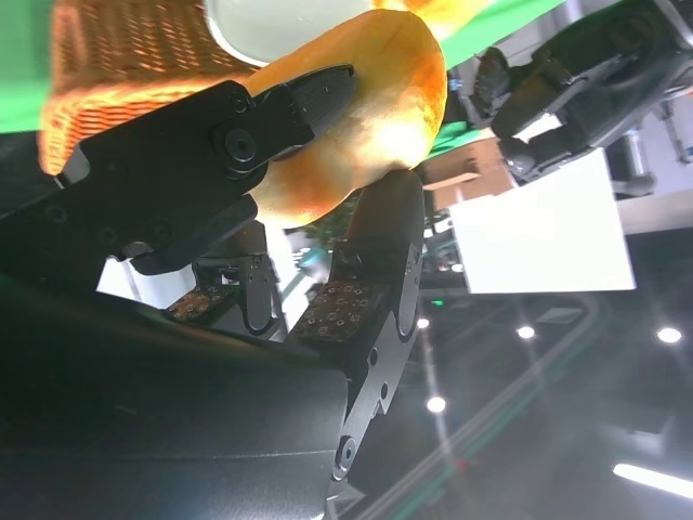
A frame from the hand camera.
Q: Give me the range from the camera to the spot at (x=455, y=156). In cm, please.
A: 233.7 centimetres.
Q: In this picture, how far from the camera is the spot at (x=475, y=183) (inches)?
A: 95.3 inches.
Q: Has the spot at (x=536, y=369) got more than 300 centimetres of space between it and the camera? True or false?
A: True.
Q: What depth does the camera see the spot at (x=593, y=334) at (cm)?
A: 416.3 centimetres.
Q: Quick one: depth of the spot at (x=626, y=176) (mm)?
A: 2489 millimetres.
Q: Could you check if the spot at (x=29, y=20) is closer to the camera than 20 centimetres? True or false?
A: False.
